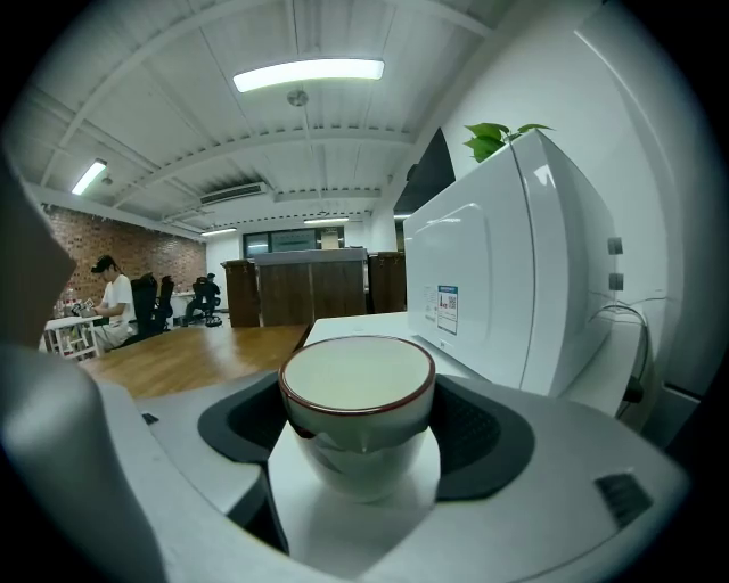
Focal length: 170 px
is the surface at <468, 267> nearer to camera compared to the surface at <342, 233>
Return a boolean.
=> True
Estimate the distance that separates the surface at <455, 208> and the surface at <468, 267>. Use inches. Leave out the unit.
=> 3.0
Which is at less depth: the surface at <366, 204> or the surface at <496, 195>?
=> surface at <496, 195>
